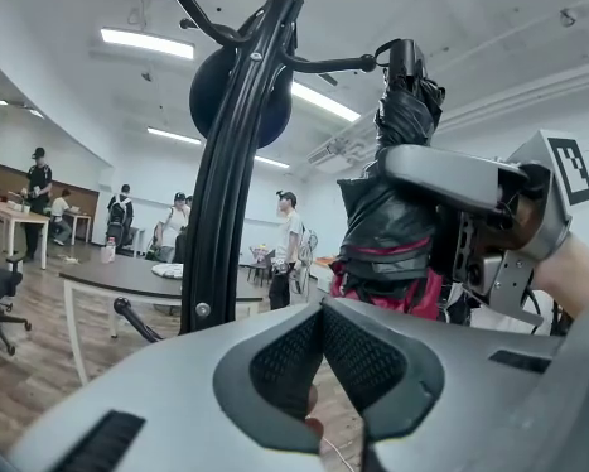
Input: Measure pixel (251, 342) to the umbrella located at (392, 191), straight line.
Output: About 4.6 inches
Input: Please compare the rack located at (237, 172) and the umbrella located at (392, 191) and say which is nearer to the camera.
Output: The umbrella
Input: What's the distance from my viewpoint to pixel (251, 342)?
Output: About 2.9 inches
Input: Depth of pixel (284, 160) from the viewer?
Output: About 190.4 inches
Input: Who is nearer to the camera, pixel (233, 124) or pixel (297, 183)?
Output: Pixel (233, 124)
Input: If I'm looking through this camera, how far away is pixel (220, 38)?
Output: About 5.1 inches
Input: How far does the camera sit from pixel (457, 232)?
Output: About 5.4 inches
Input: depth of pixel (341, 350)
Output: About 3.7 inches
